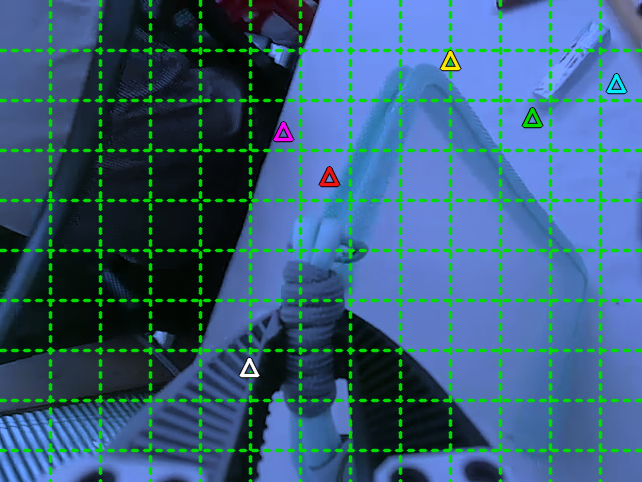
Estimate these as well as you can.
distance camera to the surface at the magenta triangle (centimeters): 50.3
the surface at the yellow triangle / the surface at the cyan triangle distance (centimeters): 12.9
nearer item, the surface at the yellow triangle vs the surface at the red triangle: surface at the yellow triangle
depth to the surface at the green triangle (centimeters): 34.3
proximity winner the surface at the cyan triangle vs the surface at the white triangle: surface at the white triangle
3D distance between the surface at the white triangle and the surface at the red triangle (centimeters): 36.4
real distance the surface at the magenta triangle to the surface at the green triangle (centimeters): 25.8
